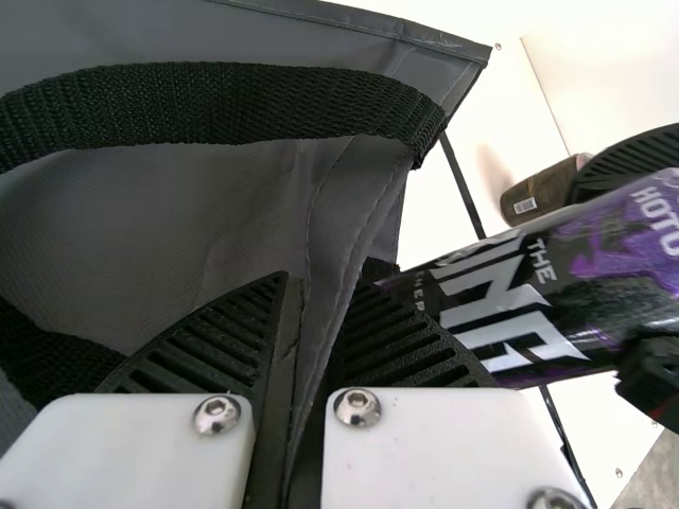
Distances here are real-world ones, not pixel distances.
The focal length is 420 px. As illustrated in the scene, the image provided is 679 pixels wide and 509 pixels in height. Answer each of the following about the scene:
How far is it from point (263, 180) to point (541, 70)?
0.695 meters

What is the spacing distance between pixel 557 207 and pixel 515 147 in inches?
6.35

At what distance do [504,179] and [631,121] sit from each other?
0.809 ft

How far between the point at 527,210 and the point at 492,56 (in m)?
0.295

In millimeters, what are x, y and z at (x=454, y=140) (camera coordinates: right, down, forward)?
(159, -149, 572)

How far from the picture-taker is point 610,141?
681 mm

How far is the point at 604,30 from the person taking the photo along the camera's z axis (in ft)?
2.123

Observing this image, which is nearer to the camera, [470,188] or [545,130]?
[470,188]

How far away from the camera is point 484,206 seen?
1.870ft

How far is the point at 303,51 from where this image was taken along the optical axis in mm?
239

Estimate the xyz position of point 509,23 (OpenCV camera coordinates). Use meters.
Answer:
(0.285, -0.375, 0.685)

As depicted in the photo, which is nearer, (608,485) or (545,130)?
(608,485)

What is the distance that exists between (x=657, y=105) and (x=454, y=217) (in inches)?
15.27

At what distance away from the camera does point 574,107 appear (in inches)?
27.90

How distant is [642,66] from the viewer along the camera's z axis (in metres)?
0.623

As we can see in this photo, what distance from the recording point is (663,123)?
0.623 metres

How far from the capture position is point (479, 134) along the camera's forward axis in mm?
605

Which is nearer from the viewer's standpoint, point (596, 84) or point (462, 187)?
point (462, 187)

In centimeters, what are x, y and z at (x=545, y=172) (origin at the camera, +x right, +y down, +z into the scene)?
(27.1, -9.9, 54.0)

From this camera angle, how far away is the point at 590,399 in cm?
59.0

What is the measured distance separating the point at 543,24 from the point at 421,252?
520 mm
